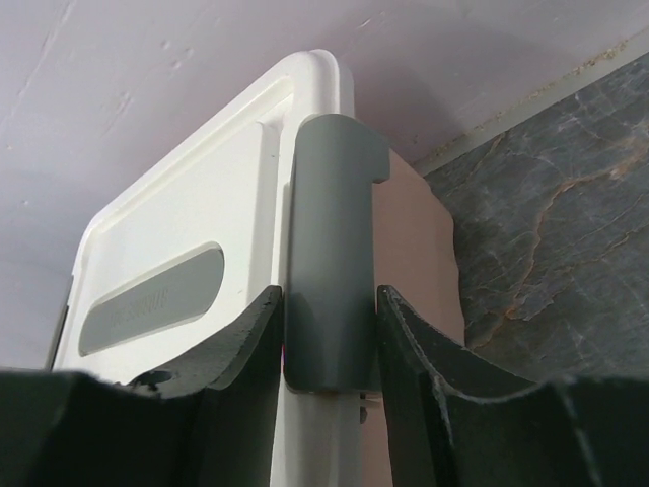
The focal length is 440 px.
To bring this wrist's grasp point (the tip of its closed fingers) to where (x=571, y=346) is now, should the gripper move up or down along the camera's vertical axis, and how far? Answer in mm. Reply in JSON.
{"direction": "down", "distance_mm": 37}

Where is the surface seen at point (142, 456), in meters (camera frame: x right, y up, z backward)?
(-0.019, -0.022, -0.045)

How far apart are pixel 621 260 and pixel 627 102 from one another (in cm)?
9.4

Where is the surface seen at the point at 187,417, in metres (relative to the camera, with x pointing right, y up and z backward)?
(-0.015, -0.019, -0.048)

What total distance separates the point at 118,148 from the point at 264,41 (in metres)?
0.153

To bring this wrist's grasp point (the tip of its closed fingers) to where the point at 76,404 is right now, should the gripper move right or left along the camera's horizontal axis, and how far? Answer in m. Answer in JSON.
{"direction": "left", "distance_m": 0.021}

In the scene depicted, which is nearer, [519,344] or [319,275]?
[319,275]

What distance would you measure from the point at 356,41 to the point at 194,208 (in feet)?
0.464

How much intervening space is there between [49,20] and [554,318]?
1.074 feet

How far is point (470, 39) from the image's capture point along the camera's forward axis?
0.267 metres

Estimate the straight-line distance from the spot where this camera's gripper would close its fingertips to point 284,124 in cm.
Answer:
9.7

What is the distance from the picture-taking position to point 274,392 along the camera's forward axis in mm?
110

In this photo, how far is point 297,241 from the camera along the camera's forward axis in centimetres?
14.6

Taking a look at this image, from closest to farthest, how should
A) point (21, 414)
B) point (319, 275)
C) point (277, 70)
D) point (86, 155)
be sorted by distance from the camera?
point (21, 414) → point (319, 275) → point (277, 70) → point (86, 155)

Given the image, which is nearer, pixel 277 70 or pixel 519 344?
pixel 277 70

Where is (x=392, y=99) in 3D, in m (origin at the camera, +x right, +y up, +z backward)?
(0.049, 0.101, -0.308)

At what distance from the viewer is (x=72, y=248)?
0.467m

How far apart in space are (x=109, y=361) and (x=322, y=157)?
188mm

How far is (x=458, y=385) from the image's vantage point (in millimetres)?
68

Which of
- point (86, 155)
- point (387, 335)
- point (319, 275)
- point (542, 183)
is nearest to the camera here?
point (387, 335)

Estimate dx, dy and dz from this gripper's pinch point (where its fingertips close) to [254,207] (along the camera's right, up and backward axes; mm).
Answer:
(-33, 33, -41)

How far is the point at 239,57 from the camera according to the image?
27.5cm

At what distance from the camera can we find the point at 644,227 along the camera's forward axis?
0.218 metres

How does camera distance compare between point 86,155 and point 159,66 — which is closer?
point 159,66

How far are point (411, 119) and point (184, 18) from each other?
0.165m

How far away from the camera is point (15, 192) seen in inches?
15.08

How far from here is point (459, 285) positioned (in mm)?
281
